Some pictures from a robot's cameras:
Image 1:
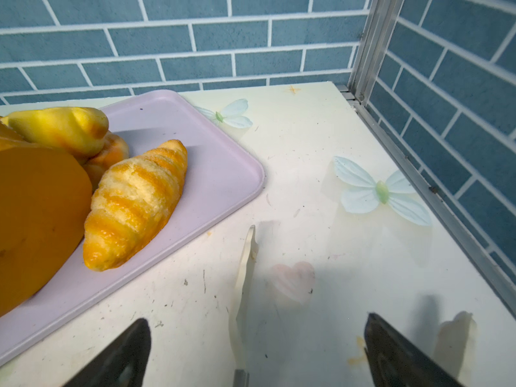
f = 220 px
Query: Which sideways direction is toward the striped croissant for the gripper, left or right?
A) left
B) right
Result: A
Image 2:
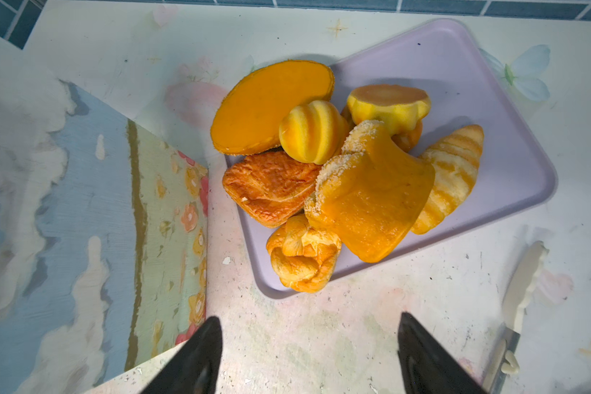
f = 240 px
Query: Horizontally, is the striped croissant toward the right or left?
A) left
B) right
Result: B
